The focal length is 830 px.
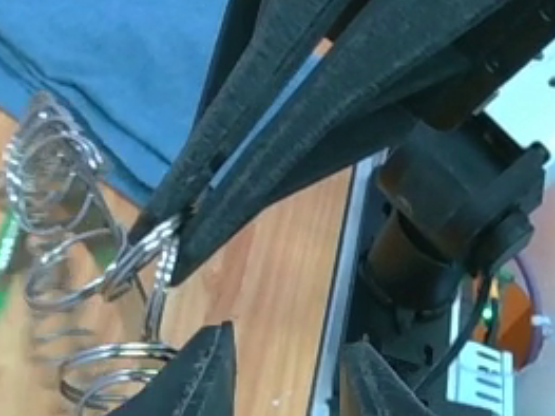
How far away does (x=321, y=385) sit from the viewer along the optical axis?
0.492m

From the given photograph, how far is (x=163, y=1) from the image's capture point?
64.7cm

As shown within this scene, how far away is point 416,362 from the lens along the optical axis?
50.9cm

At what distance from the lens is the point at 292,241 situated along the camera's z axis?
55.6 centimetres

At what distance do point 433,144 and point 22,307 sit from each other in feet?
0.811

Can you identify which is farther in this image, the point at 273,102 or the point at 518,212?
the point at 518,212

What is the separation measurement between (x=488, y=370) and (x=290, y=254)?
0.151m

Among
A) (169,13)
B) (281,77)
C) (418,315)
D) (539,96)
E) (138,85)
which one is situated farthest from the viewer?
(169,13)

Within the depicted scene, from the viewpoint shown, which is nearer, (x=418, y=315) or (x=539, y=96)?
(x=539, y=96)

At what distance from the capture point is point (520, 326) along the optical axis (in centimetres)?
56.5

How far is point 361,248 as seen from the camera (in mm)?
563

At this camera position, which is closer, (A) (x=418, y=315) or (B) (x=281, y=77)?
(B) (x=281, y=77)

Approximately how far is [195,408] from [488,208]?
0.352 meters

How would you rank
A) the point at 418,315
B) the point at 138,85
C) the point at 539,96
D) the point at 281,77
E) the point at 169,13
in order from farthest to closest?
the point at 169,13, the point at 138,85, the point at 418,315, the point at 539,96, the point at 281,77

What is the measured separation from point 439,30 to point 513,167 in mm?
309

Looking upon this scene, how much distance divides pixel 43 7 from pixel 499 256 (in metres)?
0.366

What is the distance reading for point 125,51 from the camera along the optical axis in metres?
0.598

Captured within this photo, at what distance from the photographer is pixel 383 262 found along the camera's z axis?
52.1 centimetres

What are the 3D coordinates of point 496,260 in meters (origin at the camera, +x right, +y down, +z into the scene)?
(0.119, 0.029, 0.447)

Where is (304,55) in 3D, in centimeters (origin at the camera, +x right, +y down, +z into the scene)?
(0.5, -2.6, 14.3)

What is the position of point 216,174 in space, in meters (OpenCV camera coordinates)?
(-0.011, -0.006, 0.147)

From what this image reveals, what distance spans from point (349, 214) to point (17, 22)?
0.267 meters

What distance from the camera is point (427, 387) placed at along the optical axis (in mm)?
504
